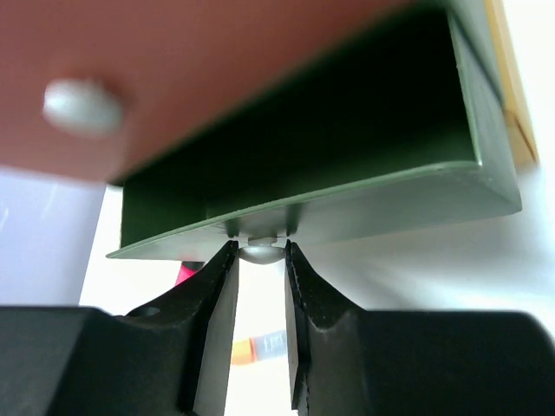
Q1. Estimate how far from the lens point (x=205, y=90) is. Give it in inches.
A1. 4.3 inches

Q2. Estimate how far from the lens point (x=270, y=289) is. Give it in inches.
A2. 11.5 inches

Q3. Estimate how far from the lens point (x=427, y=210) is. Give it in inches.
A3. 4.1 inches

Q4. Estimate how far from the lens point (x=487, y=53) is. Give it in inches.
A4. 4.0 inches

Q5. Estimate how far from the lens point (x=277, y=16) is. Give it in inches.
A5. 3.3 inches

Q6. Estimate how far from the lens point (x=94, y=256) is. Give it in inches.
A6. 23.9 inches

